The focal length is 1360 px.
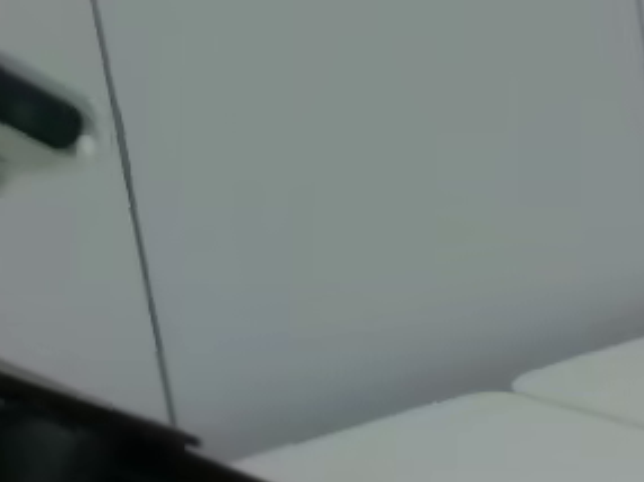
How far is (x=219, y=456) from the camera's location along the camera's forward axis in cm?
90.2

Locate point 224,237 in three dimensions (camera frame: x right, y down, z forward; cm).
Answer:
(-6.4, -0.2, 89.1)

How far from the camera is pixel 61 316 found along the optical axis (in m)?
0.85

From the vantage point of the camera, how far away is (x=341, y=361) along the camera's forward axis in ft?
3.06

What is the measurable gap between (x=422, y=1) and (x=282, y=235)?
0.619 ft

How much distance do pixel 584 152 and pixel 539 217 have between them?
0.06m

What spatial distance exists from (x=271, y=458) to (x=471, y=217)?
0.24 m

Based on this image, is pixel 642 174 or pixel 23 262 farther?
pixel 642 174

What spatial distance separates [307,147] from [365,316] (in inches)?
4.89

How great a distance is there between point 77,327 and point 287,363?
14.5 cm

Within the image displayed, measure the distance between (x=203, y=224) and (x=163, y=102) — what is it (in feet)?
0.27

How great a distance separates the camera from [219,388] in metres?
0.90

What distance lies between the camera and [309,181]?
91.1 cm

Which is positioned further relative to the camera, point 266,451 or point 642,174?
point 642,174

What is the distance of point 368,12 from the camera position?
916 millimetres

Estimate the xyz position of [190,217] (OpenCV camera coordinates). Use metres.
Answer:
(-0.085, -0.015, 0.881)

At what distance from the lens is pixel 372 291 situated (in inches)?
36.90

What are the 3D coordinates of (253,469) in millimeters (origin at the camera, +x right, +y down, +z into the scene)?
(-41, 136, 820)

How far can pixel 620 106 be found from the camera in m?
1.00

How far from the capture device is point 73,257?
853mm
